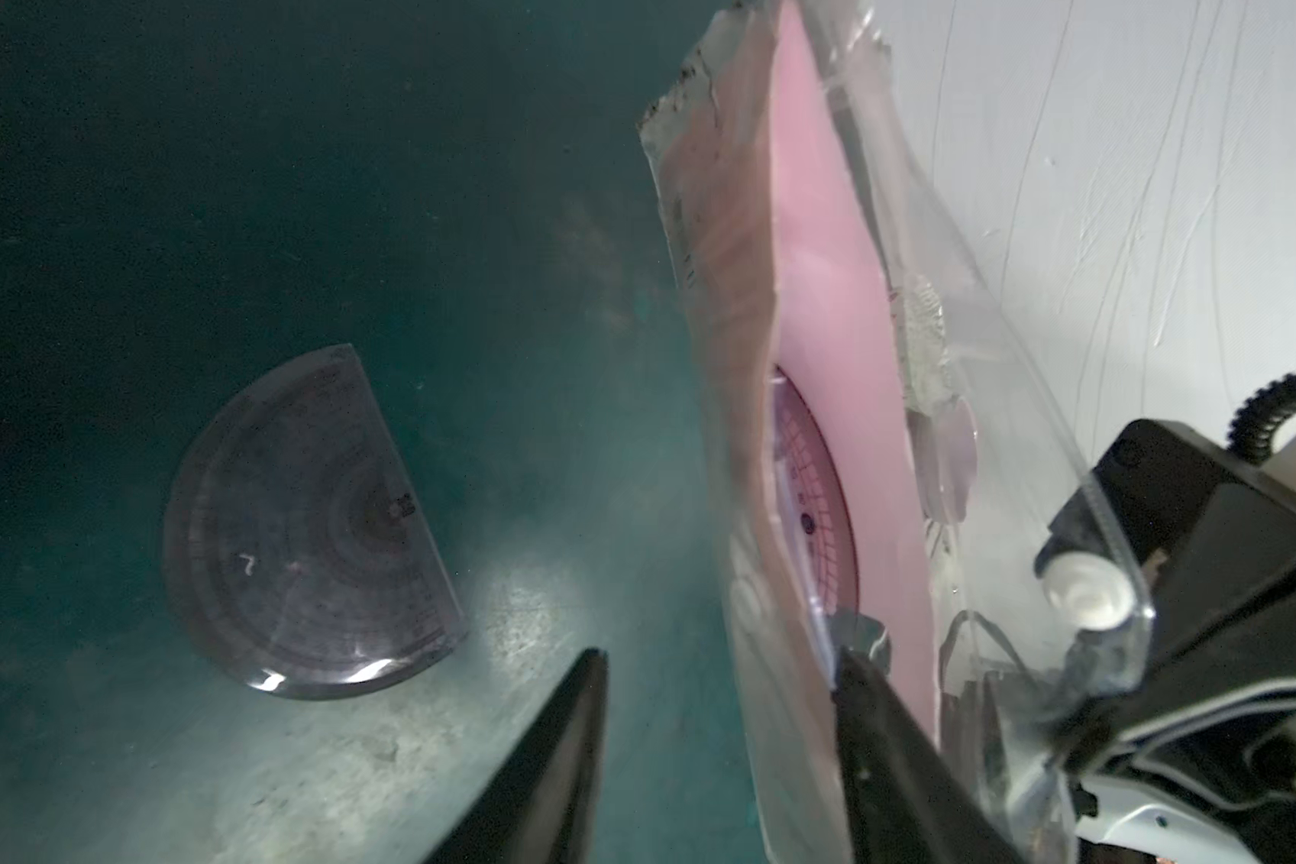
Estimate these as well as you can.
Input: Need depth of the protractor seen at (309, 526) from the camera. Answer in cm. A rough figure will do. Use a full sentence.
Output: From the viewpoint of this photo, the protractor seen at (309, 526) is 14 cm away.
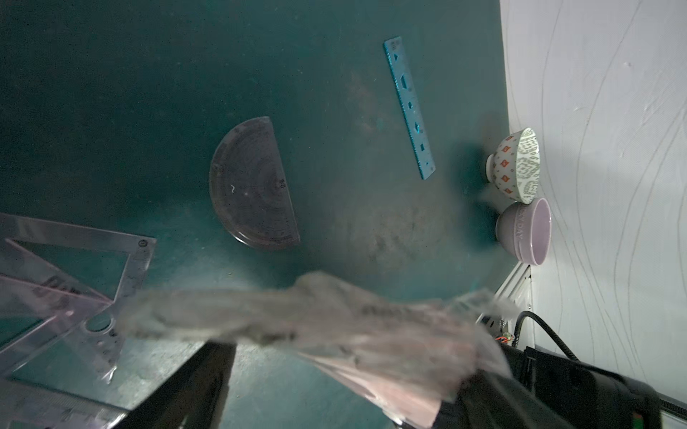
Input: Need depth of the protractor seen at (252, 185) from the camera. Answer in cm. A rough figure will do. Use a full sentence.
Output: From the viewpoint of this photo, the protractor seen at (252, 185) is 18 cm away.
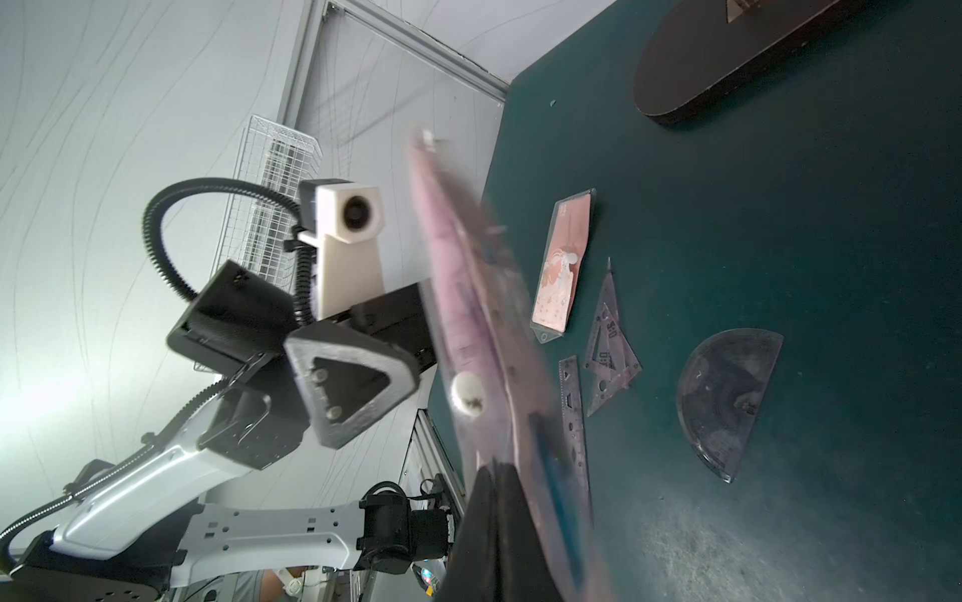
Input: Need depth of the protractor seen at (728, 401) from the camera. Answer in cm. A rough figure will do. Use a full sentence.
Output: From the viewpoint of this photo, the protractor seen at (728, 401) is 24 cm away.
